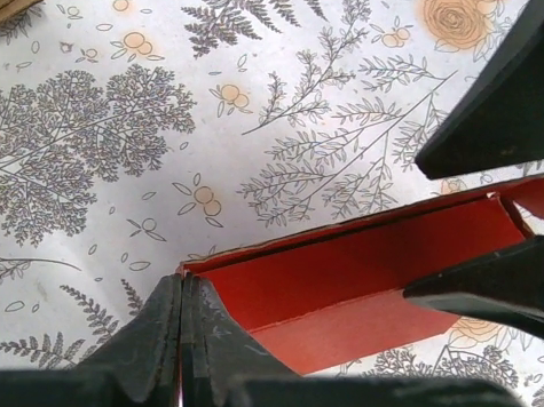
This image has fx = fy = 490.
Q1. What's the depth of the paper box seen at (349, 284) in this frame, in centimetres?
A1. 16 cm.

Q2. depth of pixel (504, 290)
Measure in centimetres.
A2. 12 cm.

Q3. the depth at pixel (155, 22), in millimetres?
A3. 271 mm.

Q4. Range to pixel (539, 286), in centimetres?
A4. 10 cm.

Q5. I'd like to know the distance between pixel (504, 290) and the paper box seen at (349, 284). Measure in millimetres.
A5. 53 mm.

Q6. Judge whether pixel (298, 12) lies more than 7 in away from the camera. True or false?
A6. True.

